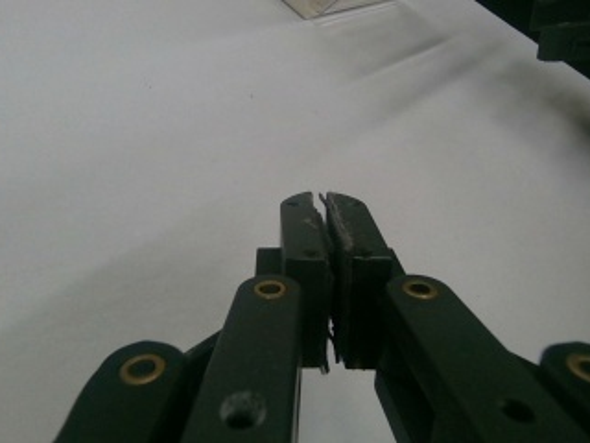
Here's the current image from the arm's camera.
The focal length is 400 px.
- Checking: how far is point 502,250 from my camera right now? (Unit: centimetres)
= 21.9
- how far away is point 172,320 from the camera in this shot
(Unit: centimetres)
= 13.7
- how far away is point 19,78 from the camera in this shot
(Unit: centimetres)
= 17.3
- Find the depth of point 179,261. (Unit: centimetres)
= 15.0
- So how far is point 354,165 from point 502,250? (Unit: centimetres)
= 9.1
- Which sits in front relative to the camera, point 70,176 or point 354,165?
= point 70,176
